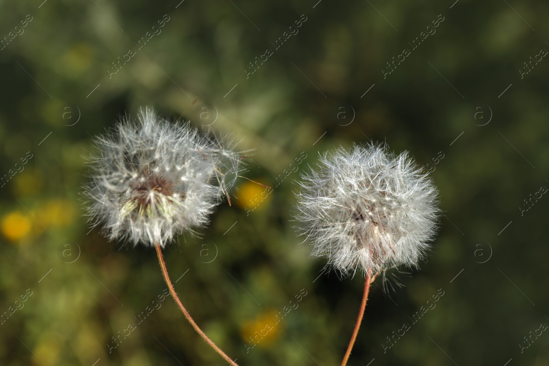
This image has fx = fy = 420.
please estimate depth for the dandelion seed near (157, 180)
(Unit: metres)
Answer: 0.124 metres
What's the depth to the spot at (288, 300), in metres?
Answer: 0.168 metres
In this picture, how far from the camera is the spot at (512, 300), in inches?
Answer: 6.4 inches
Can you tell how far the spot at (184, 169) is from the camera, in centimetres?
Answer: 12.7 centimetres
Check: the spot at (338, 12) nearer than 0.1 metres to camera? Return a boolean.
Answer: False
